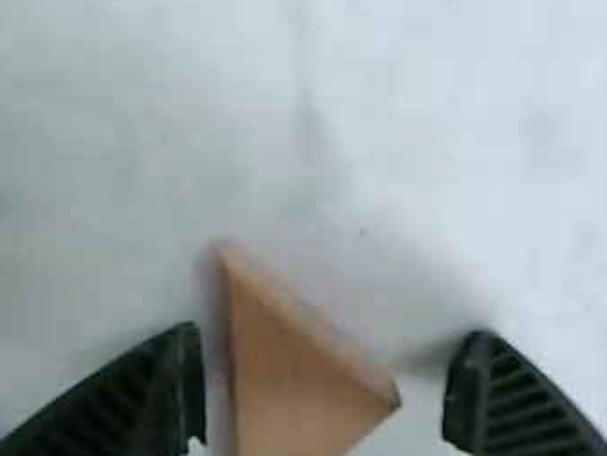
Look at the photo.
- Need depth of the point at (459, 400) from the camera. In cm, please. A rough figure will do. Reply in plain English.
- Estimated at 11 cm.
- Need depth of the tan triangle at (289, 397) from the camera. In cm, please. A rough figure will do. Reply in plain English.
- Estimated at 12 cm.
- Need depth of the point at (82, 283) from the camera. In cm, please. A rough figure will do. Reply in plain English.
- Estimated at 11 cm.
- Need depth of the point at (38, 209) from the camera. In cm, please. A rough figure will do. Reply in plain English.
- Estimated at 11 cm.
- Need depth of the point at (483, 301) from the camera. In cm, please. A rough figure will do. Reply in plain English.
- Estimated at 12 cm.
